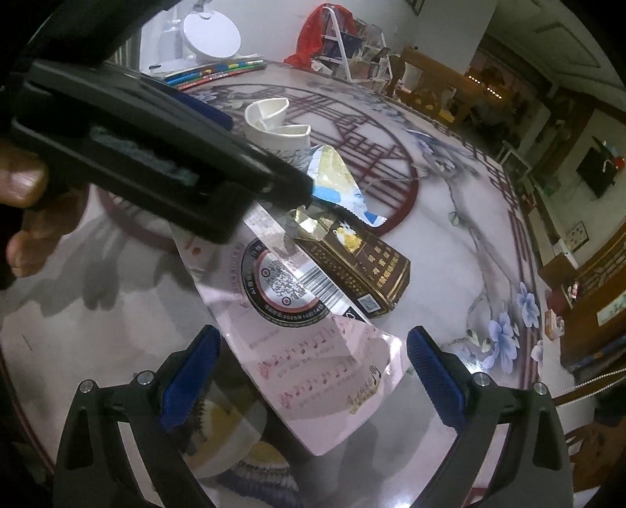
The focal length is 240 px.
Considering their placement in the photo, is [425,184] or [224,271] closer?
[224,271]

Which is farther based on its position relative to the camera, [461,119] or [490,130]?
[490,130]

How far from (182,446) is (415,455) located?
5.50 inches

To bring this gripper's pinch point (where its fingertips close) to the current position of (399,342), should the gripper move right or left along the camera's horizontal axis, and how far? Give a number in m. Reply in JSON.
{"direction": "right", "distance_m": 0.045}

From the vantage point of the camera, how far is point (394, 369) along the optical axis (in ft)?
0.365

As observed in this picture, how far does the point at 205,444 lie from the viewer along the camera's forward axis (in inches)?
3.64

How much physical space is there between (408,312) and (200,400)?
0.150m

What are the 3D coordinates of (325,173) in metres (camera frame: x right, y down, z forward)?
(0.009, -0.065, 0.166)

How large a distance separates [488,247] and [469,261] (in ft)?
0.201

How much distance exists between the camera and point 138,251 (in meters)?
0.145

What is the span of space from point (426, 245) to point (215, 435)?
0.734 ft

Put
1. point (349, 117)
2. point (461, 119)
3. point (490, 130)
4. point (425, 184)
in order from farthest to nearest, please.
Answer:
point (490, 130), point (461, 119), point (349, 117), point (425, 184)

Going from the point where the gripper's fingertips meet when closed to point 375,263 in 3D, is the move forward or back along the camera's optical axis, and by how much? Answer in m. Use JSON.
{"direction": "forward", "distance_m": 0.023}

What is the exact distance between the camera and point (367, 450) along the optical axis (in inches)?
4.21

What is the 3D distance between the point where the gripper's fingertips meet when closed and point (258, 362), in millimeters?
41

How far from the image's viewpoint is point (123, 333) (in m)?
0.112

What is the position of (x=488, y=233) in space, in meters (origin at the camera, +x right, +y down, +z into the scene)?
(0.231, -0.039, 0.255)

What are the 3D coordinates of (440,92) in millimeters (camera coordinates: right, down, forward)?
(576, -774, 768)

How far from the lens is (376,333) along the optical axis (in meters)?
0.115

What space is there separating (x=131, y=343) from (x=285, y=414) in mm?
103

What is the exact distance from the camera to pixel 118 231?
148 mm

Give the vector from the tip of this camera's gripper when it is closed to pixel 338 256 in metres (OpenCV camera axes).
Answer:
(0.014, -0.040, 0.012)

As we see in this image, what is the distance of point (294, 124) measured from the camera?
29.0 centimetres

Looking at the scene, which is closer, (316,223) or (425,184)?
(316,223)

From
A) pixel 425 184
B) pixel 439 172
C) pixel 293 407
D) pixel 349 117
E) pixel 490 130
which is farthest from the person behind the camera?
pixel 490 130

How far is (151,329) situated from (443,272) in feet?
0.764

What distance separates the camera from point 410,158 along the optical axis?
30.6 centimetres
